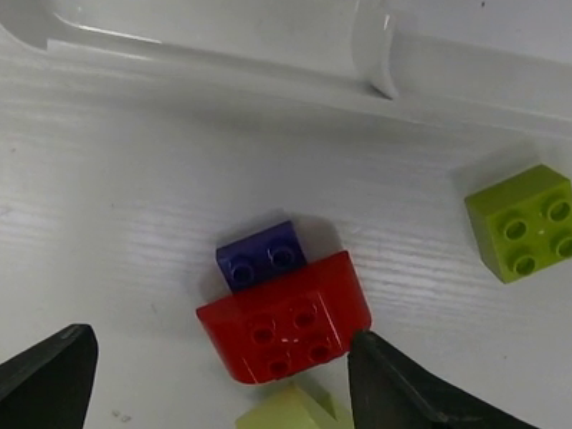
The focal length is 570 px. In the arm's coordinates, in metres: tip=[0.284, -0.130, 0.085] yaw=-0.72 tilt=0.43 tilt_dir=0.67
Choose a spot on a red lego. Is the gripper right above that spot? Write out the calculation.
Red lego: pixel (274, 329)
Going straight down, the gripper lands at: (207, 233)
Error right in the image ≈ 0.023 m
Error up in the image ≈ -0.026 m
Image right, in the arm's axes = (cos(yaw), sin(yaw)) = (cos(-0.72), sin(-0.72)) = (0.752, -0.659)
Image up, in the arm's axes = (-sin(yaw), cos(yaw)) = (0.659, 0.752)
Move = error right × image right + error up × image up = 0.023 × (0.752, -0.659) + (-0.026) × (0.659, 0.752) = (0.000, -0.035) m
Target = tip + move = (0.284, -0.130) + (0.000, -0.035) = (0.284, -0.165) m
Length of the move = √(0.000² + (-0.035)²) = 0.035 m
Lined up (within 0.02 m)? 0.035 ≥ 0.02, so no
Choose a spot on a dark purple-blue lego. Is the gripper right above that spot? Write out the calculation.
Dark purple-blue lego: pixel (264, 256)
Going straight down, the gripper lands at: (207, 233)
Error right in the image ≈ 0.022 m
Error up in the image ≈ -0.006 m
Image right, in the arm's axes = (cos(yaw), sin(yaw)) = (cos(-0.72), sin(-0.72)) = (0.752, -0.659)
Image up, in the arm's axes = (-sin(yaw), cos(yaw)) = (0.659, 0.752)
Move = error right × image right + error up × image up = 0.022 × (0.752, -0.659) + (-0.006) × (0.659, 0.752) = (0.013, -0.019) m
Target = tip + move = (0.284, -0.130) + (0.013, -0.019) = (0.297, -0.149) m
Length of the move = √(0.013² + (-0.019)²) = 0.023 m
Lined up (within 0.02 m)? 0.023 ≥ 0.02, so no
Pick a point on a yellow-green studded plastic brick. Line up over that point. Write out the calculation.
Yellow-green studded plastic brick: pixel (522, 217)
Going straight down, the gripper lands at: (207, 233)
Error right in the image ≈ 0.111 m
Error up in the image ≈ 0.013 m
Image right, in the arm's axes = (cos(yaw), sin(yaw)) = (cos(-0.72), sin(-0.72)) = (0.752, -0.659)
Image up, in the arm's axes = (-sin(yaw), cos(yaw)) = (0.659, 0.752)
Move = error right × image right + error up × image up = 0.111 × (0.752, -0.659) + 0.013 × (0.659, 0.752) = (0.092, -0.063) m
Target = tip + move = (0.284, -0.130) + (0.092, -0.063) = (0.376, -0.193) m
Length of the move = √(0.092² + (-0.063)²) = 0.112 m
Lined up already (within 0.02 m)? 0.112 ≥ 0.02, so no
